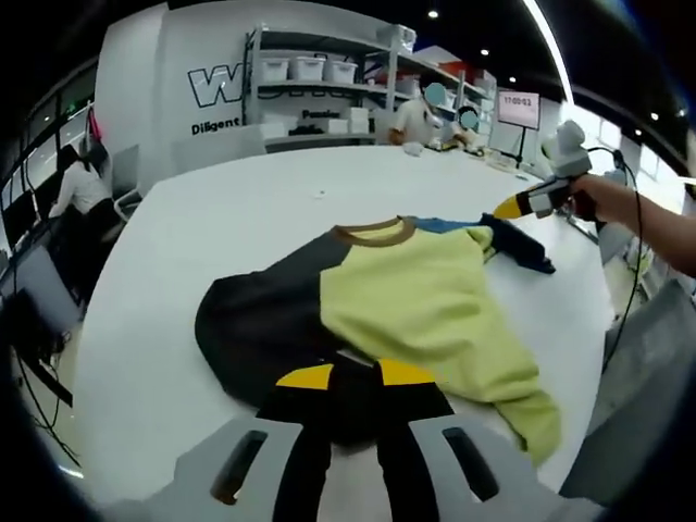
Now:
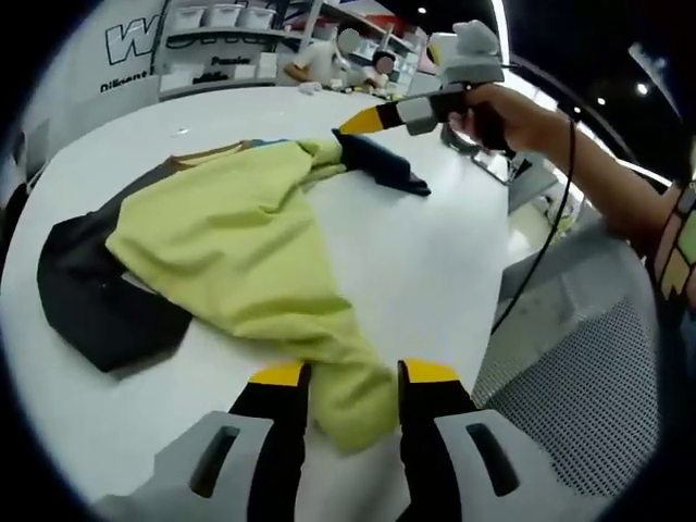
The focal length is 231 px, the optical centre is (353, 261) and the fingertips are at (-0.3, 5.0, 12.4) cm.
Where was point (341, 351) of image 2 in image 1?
[540, 400]
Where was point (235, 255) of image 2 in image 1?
[467, 340]
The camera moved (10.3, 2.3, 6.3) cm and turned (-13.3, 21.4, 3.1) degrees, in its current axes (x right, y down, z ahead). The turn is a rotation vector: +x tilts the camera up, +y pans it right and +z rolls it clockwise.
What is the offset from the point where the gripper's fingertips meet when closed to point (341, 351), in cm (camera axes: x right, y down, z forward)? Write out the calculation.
Match in image 1: (540, 400)
Lens distortion: too large to triangulate
Estimated depth ~ 11.9 cm
Right of the camera ~ -0.6 cm
Down from the camera ~ 4.9 cm
From the fingertips = (right, down, depth) - fingertips = (-0.6, 4.9, 11.9) - (-0.3, 5.0, 12.4) = (-0.3, -0.1, -0.5) cm
Between the fingers? yes
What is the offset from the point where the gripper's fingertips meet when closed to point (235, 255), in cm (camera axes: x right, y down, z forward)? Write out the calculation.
Match in image 1: (467, 340)
Lens distortion: too large to triangulate
Estimated depth ~ 13.3 cm
Right of the camera ~ -7.5 cm
Down from the camera ~ -0.4 cm
From the fingertips = (right, down, depth) - fingertips = (-7.5, -0.4, 13.3) - (-0.3, 5.0, 12.4) = (-7.2, -5.4, 0.9) cm
Between the fingers? no
